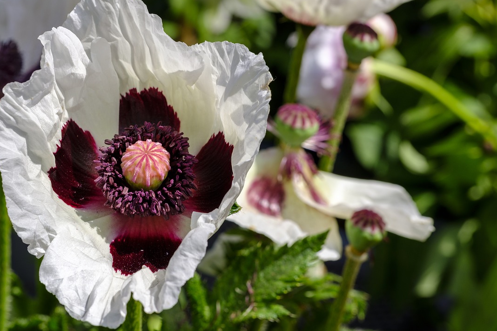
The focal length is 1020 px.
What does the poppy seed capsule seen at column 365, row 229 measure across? roughly 18 millimetres
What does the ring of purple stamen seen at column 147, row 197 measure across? roughly 41 millimetres
